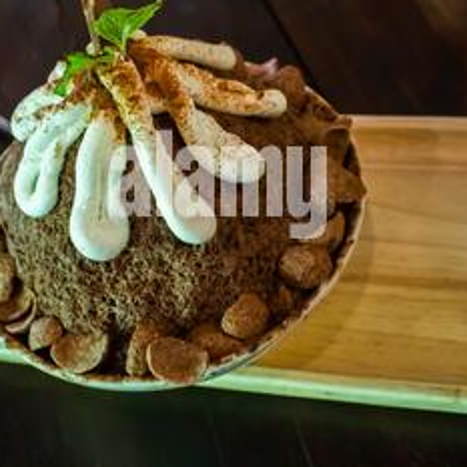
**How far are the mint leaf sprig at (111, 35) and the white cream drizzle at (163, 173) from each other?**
approximately 5.8 centimetres

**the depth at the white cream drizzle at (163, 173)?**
approximately 53.7 centimetres

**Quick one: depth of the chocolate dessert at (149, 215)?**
approximately 55.1 centimetres

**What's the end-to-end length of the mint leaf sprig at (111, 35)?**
approximately 5.4 centimetres

